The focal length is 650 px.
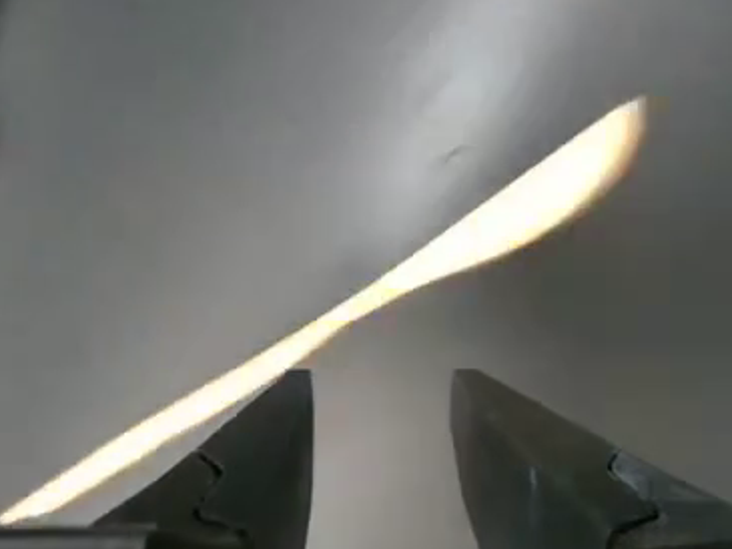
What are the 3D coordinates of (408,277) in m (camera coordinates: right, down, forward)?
(0.011, 0.001, 0.172)

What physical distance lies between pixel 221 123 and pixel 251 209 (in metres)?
0.026

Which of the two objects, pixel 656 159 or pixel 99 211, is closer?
pixel 656 159

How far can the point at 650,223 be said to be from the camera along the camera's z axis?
16.0cm

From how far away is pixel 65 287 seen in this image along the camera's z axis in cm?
19.2

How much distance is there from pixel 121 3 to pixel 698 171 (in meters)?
0.160

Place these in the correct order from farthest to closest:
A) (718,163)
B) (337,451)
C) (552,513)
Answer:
1. (337,451)
2. (718,163)
3. (552,513)

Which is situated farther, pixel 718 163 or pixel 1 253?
pixel 1 253

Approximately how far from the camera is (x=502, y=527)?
85 millimetres

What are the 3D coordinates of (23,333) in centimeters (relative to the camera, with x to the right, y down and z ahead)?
(-10.7, 1.8, 19.5)

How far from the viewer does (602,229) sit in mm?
163

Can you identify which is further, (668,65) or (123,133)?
(123,133)

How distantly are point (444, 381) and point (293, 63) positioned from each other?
9.4 cm

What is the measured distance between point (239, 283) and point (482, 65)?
0.283ft

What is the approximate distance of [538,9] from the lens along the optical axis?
0.162m

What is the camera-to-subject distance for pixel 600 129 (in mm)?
161

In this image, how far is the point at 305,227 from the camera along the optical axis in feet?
0.579

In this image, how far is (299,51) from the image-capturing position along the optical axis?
0.573 feet

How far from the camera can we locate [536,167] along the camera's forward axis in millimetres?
165

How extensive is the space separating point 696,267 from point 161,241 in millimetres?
140

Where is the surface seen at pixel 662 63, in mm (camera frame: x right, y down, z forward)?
(69, -50, 158)

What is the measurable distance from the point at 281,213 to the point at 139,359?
0.203 ft

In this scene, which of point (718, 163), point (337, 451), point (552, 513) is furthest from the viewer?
point (337, 451)
